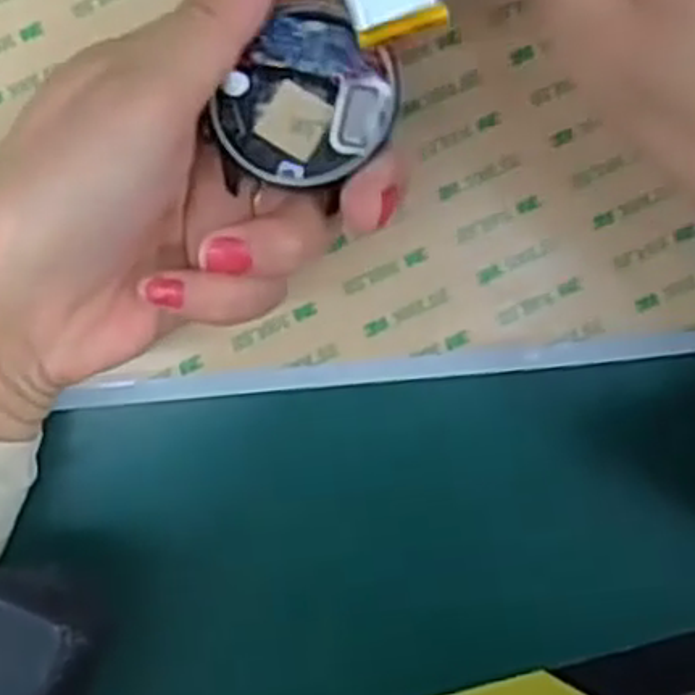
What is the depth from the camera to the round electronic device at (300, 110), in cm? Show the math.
Edges: (302, 0), (300, 193)
Actual span across the line of sight ≈ 4.7 cm
Apparent span = sqrt((302 - 300)^2 + (193 - 0)^2) = 193 px
Focal length ≈ 1100 px
Distance from the camera = focal length * actual span / apparent span = 1100 * 4.7 / 193 = 26.8 cm
